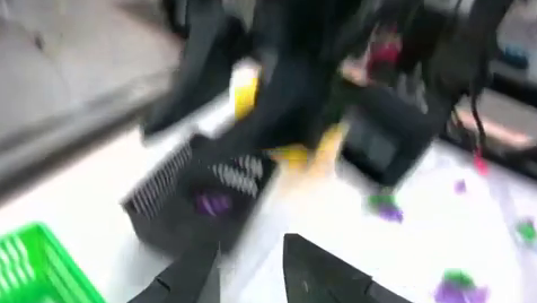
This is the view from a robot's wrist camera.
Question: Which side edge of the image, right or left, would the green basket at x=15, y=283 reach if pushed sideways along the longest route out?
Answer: right

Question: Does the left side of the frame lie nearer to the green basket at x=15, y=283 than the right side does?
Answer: yes

